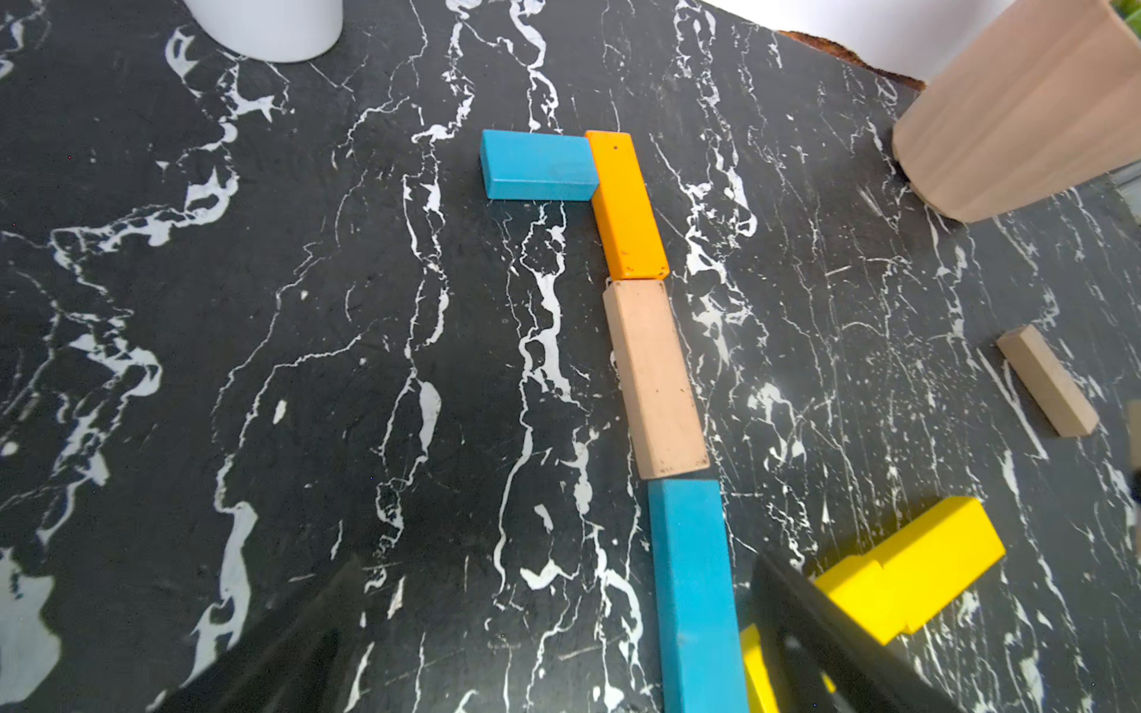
the tan block located at (x=663, y=419) length estimate	3.5 inches
the tan block located at (x=663, y=419)–the long yellow block located at (x=893, y=585) distance	5.3 inches
